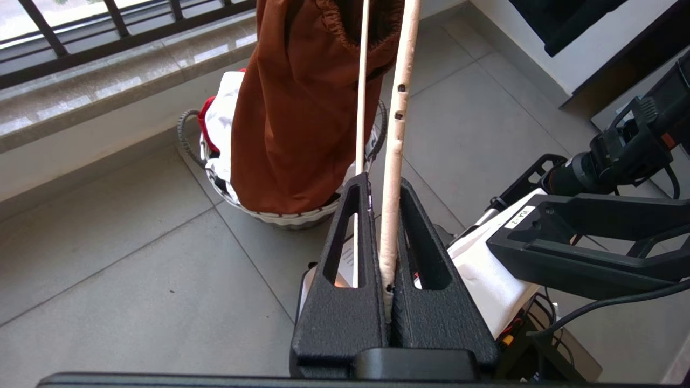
Question: Which sits in front relative to the camera, the spot at pixel [119, 140] or the spot at pixel [645, 346]?
Answer: The spot at pixel [119, 140].

Question: At what distance from the camera does the spot at pixel [673, 334] appear (centimetres)?
Answer: 121.9 centimetres.

Question: Please report the distance between the lens and the spot at pixel [486, 86]. (Unit: centimetres)
Answer: 145.1 centimetres.

Question: How far away does the spot at pixel [217, 327] sit from the point where this was shot (centimetres)?
Answer: 91.7 centimetres.

Question: Give an estimate of the distance between the spot at pixel [495, 312] and the spot at pixel [222, 346]. (Unit: centimetres)
Answer: 78.9 centimetres.

